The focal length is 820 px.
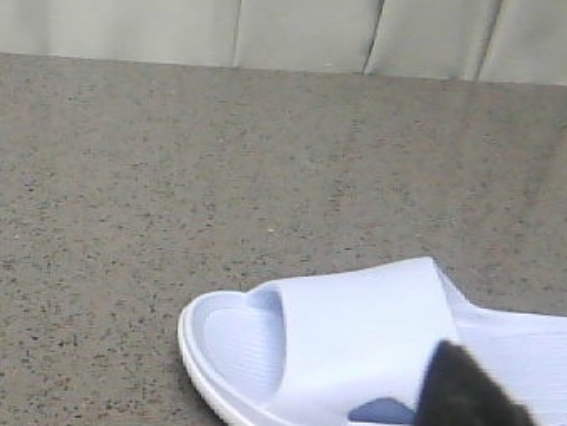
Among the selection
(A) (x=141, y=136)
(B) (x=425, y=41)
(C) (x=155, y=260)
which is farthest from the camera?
(B) (x=425, y=41)

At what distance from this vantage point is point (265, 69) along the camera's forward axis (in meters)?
0.730

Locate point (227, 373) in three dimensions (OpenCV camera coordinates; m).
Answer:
(-0.025, 0.073, 0.370)

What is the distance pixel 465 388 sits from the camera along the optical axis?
0.334 ft

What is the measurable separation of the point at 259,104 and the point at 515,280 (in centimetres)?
25.9

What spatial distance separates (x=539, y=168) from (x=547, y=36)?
7.36 inches

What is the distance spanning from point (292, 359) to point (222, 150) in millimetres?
260

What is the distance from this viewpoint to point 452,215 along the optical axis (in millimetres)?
554

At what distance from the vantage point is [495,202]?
575 mm

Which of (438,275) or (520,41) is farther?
(520,41)

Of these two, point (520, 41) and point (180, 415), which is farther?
point (520, 41)

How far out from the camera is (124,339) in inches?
16.21

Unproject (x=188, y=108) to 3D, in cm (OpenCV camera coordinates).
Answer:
(-7.4, -8.2, 64.4)

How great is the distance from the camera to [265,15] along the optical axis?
0.707 m

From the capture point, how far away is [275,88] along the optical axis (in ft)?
2.284

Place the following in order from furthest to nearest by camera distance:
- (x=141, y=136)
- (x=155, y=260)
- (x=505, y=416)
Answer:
(x=141, y=136) > (x=155, y=260) > (x=505, y=416)

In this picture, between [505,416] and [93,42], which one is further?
[93,42]

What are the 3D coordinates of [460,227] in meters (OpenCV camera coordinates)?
(0.112, 0.009, 0.543)

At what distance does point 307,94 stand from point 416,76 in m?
0.118

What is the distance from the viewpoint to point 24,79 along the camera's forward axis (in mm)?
654

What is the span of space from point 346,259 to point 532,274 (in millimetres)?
109

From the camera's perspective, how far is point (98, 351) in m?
0.400

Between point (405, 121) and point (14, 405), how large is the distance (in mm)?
406
